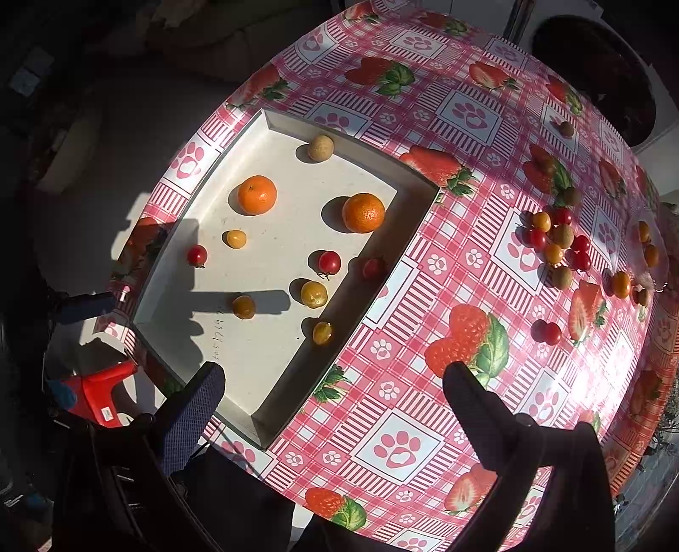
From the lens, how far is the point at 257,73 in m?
0.23

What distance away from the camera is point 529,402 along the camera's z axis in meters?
0.21

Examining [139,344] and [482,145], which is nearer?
[482,145]

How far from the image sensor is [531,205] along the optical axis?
225mm

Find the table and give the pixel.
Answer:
[424,381]

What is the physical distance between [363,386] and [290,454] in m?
0.11

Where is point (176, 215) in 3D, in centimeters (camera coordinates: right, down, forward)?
(-19.0, -9.0, 26.6)

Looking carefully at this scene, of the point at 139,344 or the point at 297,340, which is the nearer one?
the point at 297,340

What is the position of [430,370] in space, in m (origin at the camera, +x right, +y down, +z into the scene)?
(0.093, 0.078, 0.229)

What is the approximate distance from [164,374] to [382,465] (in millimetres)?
275

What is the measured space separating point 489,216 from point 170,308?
1.220 ft

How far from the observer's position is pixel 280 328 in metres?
0.25

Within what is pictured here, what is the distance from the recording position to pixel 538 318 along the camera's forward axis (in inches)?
8.52

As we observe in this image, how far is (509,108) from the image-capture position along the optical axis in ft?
0.76

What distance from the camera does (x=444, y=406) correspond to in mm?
223

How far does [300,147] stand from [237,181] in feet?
0.27

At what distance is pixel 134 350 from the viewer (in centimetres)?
27.1

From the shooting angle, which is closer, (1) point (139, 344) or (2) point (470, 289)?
(2) point (470, 289)

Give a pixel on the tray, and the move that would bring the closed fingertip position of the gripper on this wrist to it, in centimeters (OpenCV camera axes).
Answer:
(272, 429), offset (-6.3, 10.5, 10.4)
